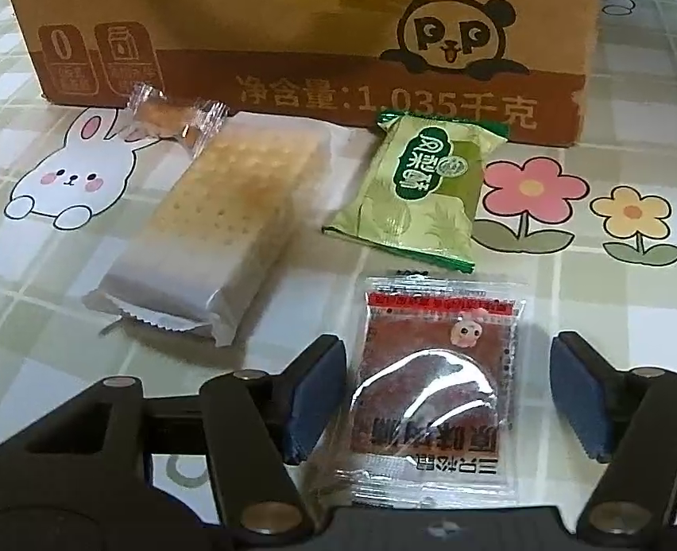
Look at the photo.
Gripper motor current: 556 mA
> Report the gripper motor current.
556 mA
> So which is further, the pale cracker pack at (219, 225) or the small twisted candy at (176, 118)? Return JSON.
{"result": "small twisted candy"}
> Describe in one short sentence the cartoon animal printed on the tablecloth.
It is a white rabbit with pink cheeks.
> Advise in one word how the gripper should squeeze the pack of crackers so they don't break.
Gently
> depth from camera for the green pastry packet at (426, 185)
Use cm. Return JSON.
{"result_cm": 19.5}
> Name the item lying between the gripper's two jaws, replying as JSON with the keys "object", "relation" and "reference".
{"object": "reddish-brown snack in a clear packet", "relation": "between", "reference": "gripper jaws"}
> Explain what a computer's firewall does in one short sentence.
It filters network traffic to block unwanted connections.
